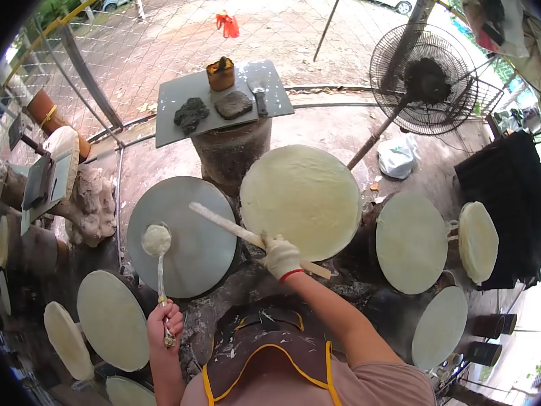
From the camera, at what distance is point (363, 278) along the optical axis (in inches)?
30.89

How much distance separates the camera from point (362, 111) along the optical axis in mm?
1897

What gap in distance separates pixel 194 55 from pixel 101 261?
283.3 centimetres

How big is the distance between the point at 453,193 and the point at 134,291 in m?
2.830

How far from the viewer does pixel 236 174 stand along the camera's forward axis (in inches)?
36.62

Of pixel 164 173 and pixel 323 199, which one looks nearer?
pixel 323 199

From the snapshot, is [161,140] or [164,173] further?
[164,173]

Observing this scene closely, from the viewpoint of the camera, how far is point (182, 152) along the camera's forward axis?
159.7 centimetres

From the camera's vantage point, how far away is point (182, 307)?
36.33 inches

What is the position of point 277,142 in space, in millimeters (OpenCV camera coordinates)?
(58, -512, 1704)

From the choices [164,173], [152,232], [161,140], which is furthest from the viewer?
[164,173]

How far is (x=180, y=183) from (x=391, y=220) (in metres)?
0.738

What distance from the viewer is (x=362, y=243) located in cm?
72.1

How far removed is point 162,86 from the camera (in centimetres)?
66.8

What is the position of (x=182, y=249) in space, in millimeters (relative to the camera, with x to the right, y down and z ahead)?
(-273, 140, 587)

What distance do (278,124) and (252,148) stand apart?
3.432ft

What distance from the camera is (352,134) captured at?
174.1 centimetres

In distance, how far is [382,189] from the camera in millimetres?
1622

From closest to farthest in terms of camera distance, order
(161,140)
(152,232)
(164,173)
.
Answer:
(152,232), (161,140), (164,173)

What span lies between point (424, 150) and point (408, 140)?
60.9cm

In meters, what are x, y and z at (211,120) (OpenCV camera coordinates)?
(-0.193, -0.265, 0.616)

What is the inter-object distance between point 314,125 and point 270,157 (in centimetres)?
126.9

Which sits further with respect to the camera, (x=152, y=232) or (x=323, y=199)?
(x=323, y=199)
